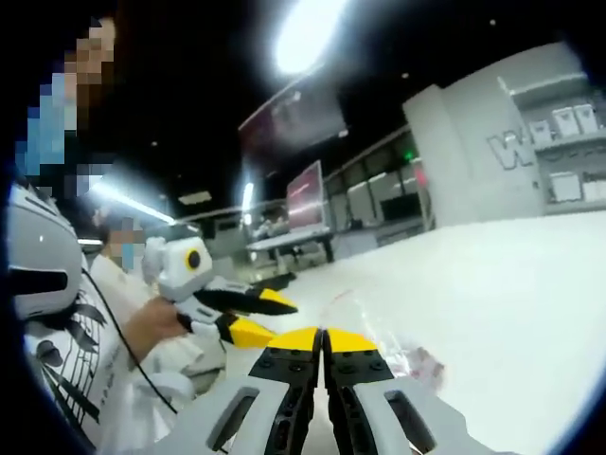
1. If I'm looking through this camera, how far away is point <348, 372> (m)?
0.06 m.
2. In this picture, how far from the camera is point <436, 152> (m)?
2.26 m.
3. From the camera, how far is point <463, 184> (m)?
2.04 m.
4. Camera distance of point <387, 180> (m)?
3.71 m.
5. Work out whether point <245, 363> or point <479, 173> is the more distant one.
Point <479, 173>.
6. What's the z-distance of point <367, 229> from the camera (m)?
2.42 m.
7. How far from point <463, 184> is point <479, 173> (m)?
0.29 m.
